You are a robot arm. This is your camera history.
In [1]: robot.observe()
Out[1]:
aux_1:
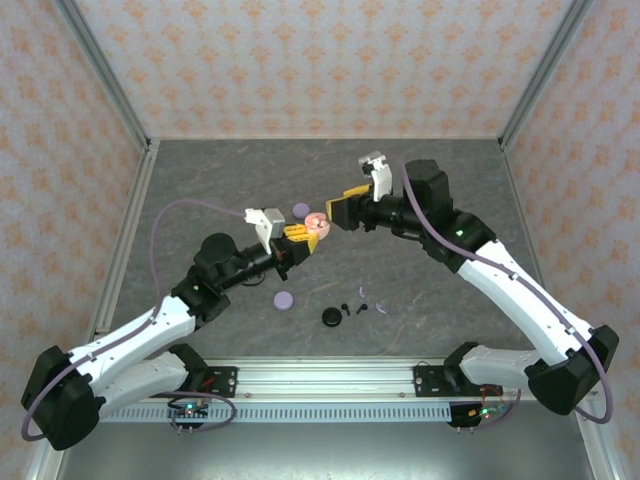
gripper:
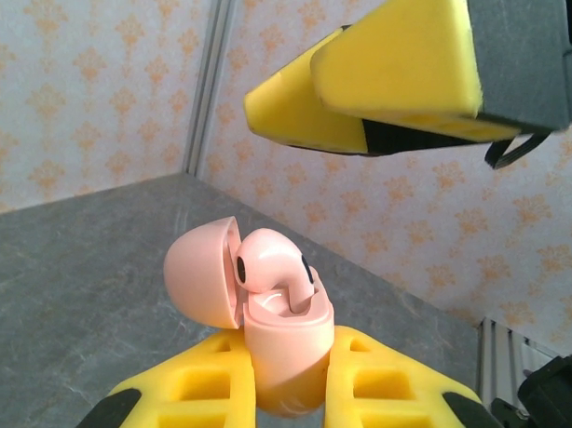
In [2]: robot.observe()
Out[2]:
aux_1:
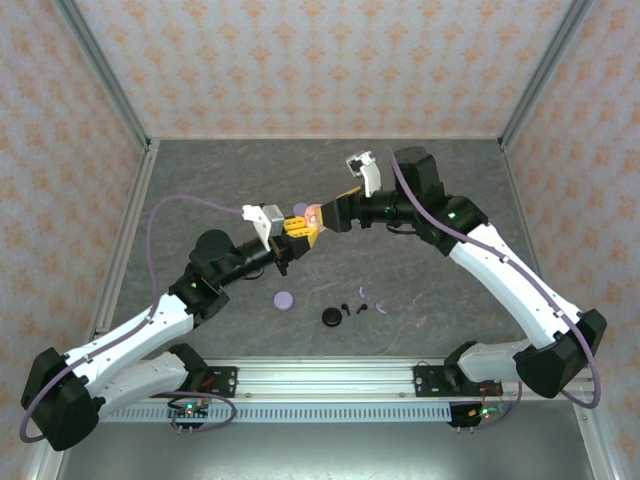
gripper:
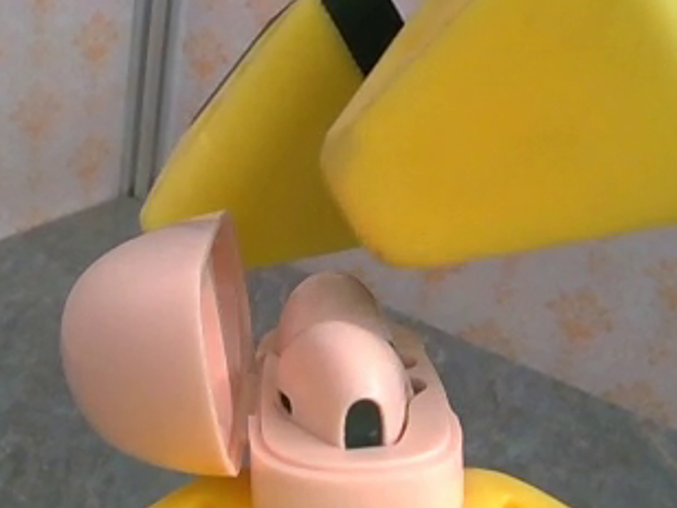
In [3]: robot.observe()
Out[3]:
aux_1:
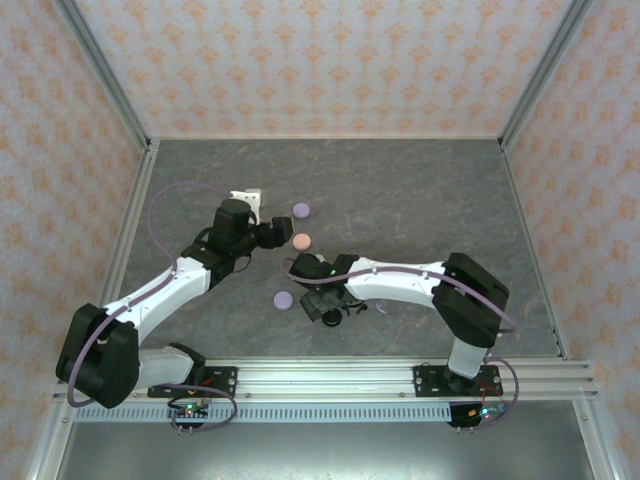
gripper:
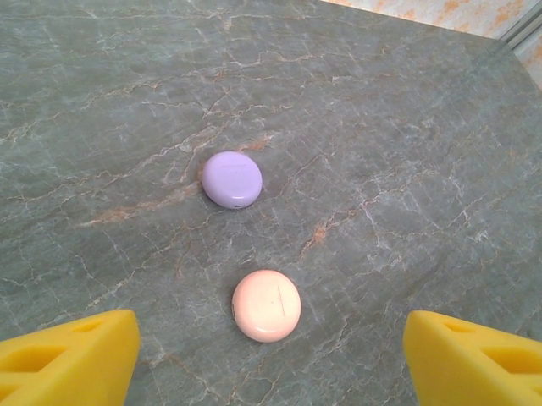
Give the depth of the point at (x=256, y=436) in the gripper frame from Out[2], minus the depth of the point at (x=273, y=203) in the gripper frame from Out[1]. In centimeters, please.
-76.8 centimetres.
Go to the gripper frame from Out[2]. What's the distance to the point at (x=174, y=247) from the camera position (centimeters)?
~8.1 centimetres.
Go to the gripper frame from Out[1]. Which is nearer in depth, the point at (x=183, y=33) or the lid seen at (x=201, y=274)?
The lid seen at (x=201, y=274).
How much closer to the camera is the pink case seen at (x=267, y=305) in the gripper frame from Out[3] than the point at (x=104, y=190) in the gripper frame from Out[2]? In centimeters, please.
68.4 centimetres.
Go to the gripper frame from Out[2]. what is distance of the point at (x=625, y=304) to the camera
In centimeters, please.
~73.3 centimetres.
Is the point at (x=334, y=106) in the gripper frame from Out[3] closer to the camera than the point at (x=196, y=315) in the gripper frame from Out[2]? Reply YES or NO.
NO.
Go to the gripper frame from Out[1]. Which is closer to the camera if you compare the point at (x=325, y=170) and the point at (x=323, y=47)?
The point at (x=323, y=47).
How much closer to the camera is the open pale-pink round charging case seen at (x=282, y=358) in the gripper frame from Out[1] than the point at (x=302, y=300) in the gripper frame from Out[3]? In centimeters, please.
18.8 centimetres.
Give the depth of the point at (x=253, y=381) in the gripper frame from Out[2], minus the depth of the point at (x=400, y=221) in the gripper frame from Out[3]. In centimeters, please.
-24.5 centimetres.
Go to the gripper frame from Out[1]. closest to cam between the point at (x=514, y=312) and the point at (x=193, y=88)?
The point at (x=514, y=312).
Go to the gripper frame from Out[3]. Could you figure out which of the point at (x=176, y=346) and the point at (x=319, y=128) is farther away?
The point at (x=319, y=128).
